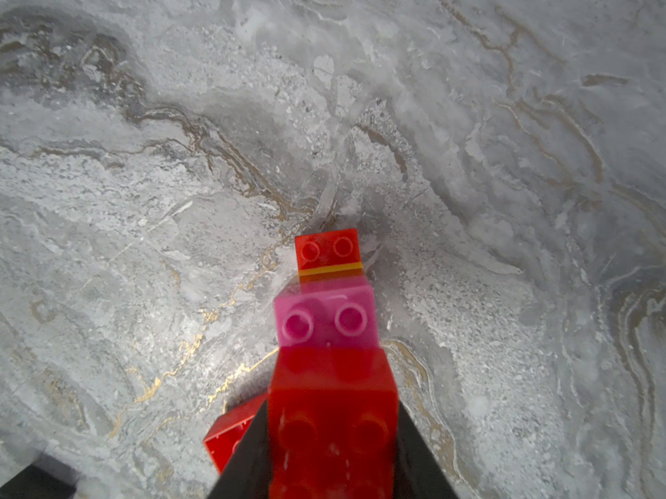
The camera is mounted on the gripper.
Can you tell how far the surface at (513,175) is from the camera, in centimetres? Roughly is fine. 16 cm
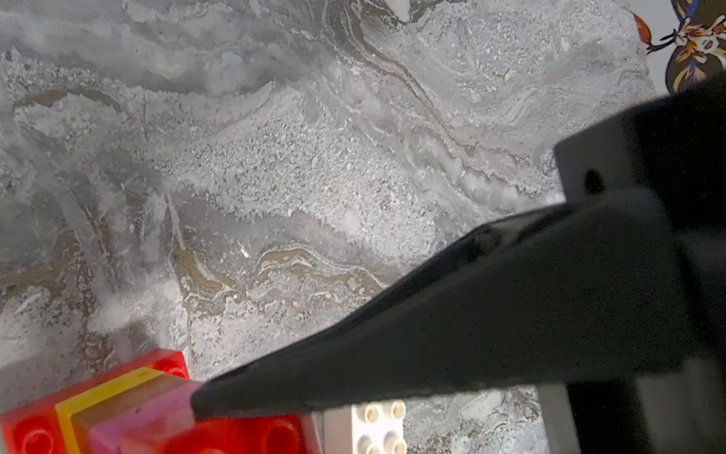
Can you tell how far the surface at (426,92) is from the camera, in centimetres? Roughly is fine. 28 cm
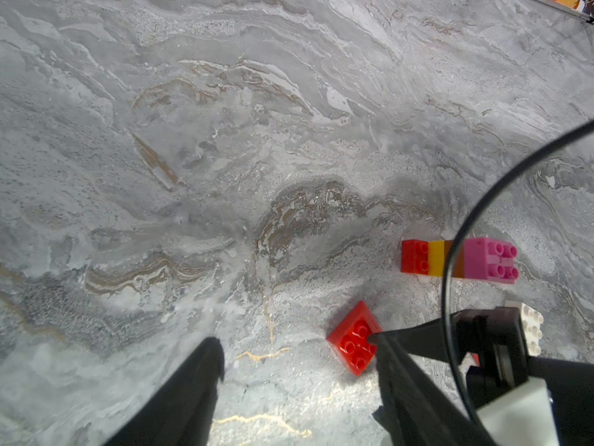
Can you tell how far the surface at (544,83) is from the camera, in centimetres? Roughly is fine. 40 cm
